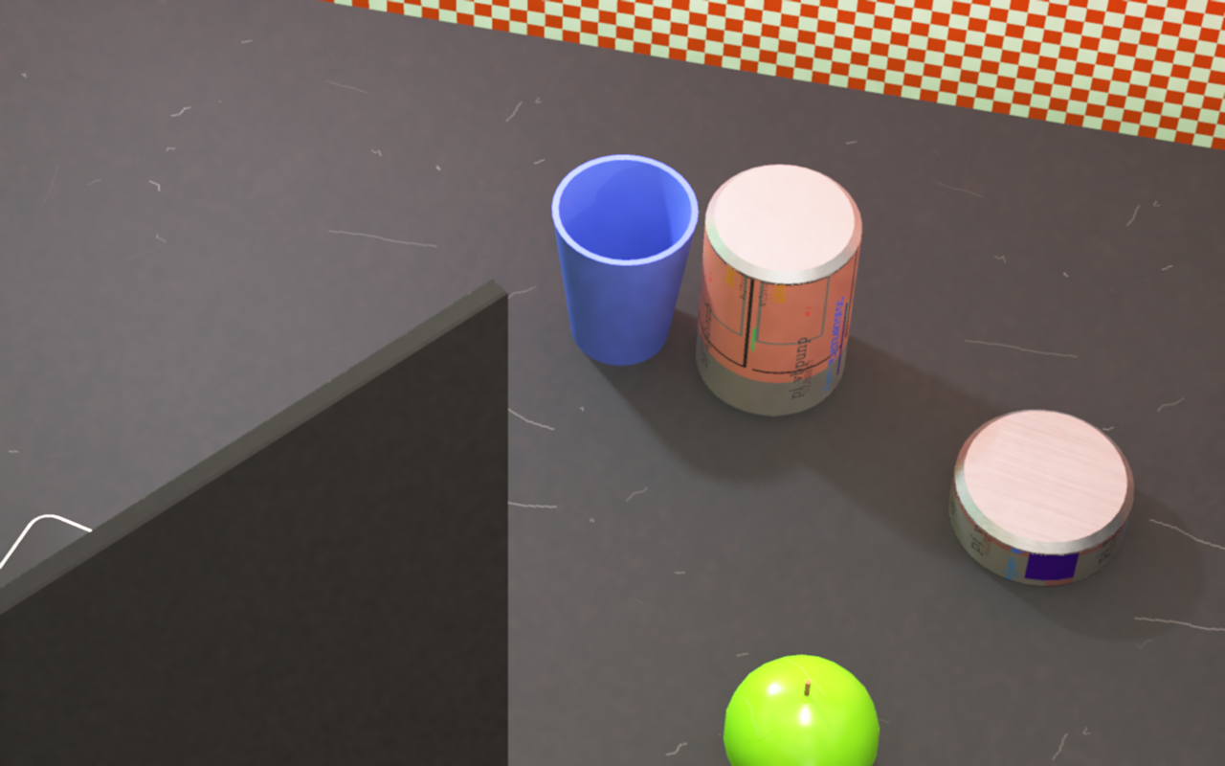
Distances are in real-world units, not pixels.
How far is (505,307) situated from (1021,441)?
1.822ft

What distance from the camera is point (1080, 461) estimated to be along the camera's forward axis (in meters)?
1.546

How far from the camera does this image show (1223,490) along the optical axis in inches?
62.25

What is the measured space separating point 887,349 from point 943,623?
16.5cm

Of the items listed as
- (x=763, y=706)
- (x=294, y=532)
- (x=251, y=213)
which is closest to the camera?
(x=294, y=532)

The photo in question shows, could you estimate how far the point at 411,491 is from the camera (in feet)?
3.554

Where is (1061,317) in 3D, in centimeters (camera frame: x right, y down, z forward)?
(22.7, -3.3, 164.6)

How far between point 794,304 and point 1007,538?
0.147 m

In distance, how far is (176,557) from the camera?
1.010 m

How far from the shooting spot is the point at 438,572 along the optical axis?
1.132 m

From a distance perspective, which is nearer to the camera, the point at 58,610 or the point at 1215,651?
the point at 58,610

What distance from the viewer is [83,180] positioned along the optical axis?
66.35 inches

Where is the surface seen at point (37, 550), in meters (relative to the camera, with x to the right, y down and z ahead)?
(-0.270, 0.079, 1.532)

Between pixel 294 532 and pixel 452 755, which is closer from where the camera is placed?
pixel 294 532

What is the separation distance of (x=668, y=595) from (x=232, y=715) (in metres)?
0.464

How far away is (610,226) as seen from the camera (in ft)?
5.292

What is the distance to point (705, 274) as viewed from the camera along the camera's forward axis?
1554mm
